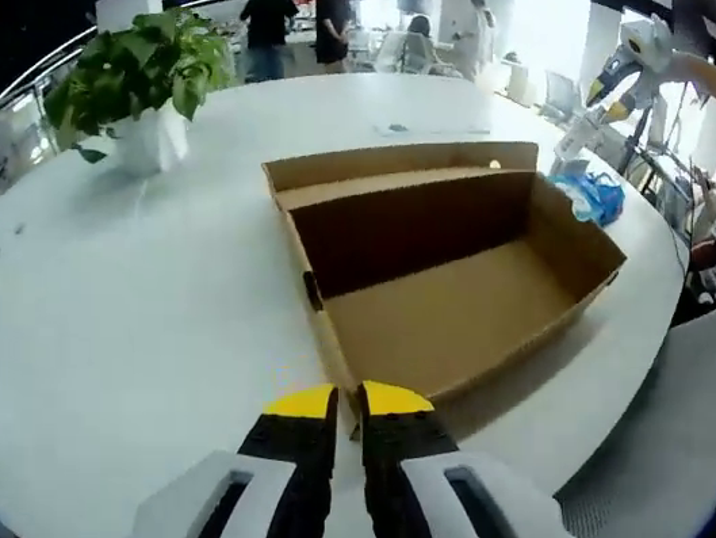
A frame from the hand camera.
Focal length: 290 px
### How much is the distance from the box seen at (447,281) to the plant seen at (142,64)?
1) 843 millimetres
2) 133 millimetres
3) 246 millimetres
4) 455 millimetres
4) 455 millimetres

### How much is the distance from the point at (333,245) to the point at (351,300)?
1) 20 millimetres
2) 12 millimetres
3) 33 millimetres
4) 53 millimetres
4) 53 millimetres

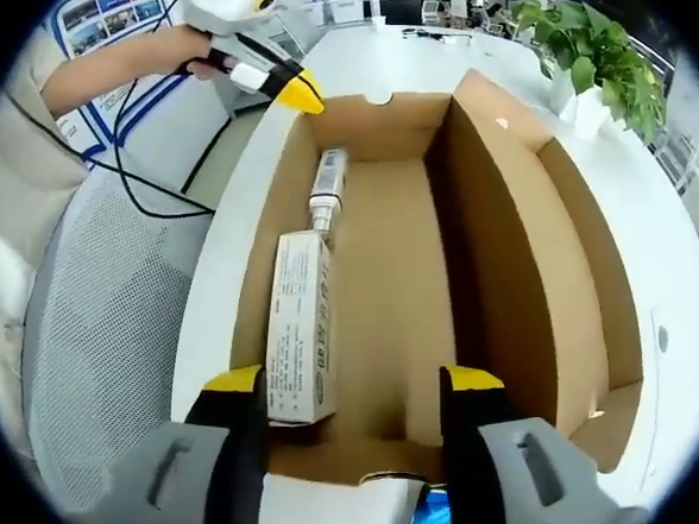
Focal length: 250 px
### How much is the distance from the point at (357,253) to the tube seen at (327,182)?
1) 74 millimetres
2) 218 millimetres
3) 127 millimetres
1) 74 millimetres

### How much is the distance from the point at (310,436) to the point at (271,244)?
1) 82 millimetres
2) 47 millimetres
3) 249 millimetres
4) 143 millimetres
4) 143 millimetres

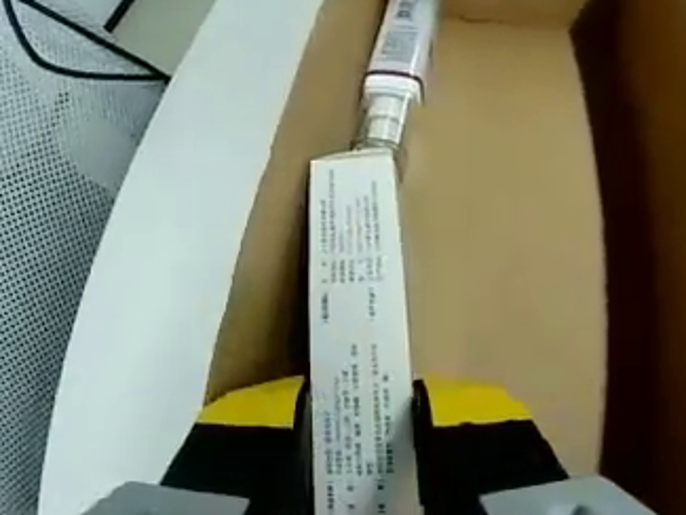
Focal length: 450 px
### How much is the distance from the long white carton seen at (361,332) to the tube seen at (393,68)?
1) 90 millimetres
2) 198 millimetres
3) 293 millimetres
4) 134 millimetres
4) 134 millimetres

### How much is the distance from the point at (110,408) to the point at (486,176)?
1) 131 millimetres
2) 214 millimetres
2) 214 millimetres

